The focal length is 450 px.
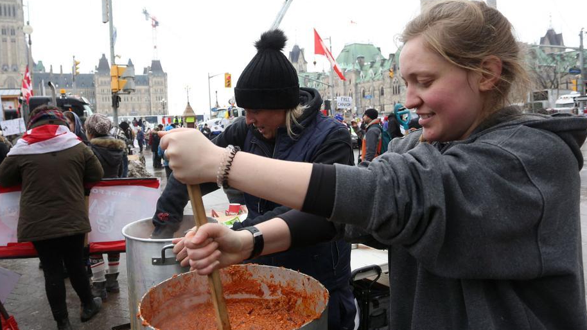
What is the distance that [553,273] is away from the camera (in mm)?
1099

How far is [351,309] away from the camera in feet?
7.73

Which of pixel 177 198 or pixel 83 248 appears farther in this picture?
pixel 83 248

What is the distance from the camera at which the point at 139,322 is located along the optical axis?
1.30 meters

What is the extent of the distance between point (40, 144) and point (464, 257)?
165 inches

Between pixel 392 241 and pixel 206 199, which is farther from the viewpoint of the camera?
pixel 206 199

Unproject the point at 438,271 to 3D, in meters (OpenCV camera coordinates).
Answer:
(0.34, 0.25, 1.08)

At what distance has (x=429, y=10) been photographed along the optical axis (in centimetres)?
127

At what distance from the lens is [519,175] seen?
40.9 inches

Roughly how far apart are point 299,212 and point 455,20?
2.60 ft

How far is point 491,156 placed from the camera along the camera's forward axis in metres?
1.04

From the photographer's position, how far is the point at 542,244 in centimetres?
107

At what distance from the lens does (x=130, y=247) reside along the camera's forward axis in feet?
7.68

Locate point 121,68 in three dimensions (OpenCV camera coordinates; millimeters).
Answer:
(-6348, -3566, 16017)

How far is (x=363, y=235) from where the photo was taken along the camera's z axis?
1.45 meters

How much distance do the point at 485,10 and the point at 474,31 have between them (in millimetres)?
114

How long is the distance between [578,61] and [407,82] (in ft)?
234

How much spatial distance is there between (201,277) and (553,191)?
1.26 meters

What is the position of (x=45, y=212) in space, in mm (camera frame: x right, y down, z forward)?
(-2310, 446, 3980)

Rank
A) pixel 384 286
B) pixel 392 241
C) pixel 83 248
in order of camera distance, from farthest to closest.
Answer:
1. pixel 83 248
2. pixel 384 286
3. pixel 392 241

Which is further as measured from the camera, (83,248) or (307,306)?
(83,248)

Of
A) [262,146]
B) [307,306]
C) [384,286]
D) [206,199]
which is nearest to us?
[307,306]

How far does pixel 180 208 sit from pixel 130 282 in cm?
51
